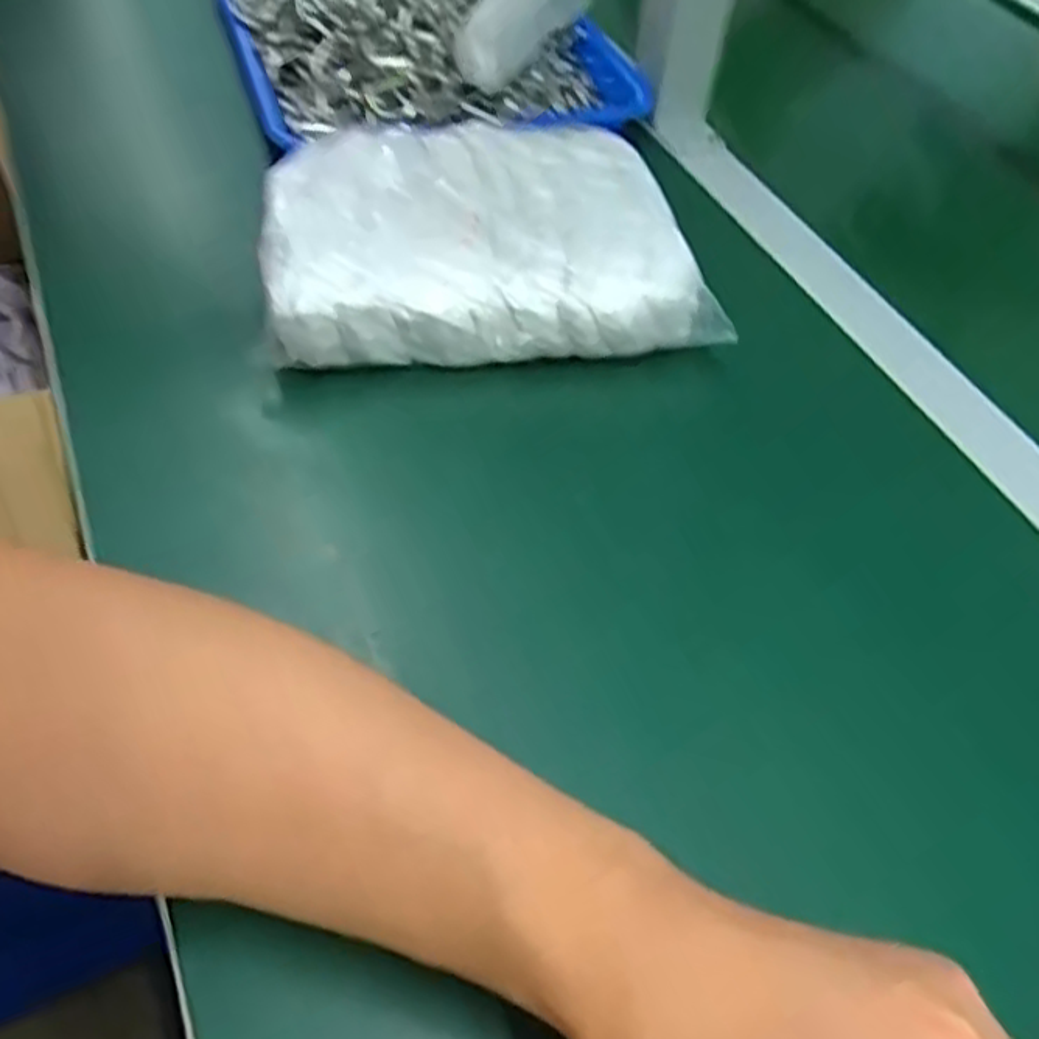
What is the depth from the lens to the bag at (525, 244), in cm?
48.5
